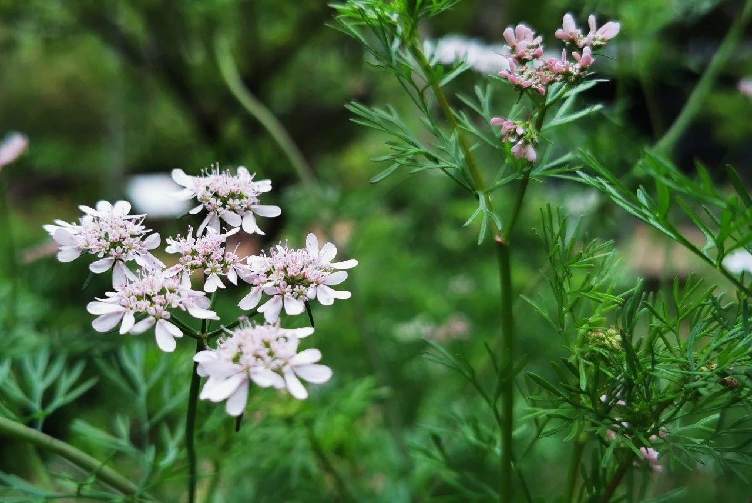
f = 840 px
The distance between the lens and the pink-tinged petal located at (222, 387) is 10.0 centimeters.
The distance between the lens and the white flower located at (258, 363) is 10.3 centimeters.
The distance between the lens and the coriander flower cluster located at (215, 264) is 11.6 centimeters.
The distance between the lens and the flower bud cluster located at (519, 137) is 11.5 centimeters.
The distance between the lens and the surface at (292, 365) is 10.3 centimeters.
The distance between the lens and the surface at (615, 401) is 11.9 centimeters.
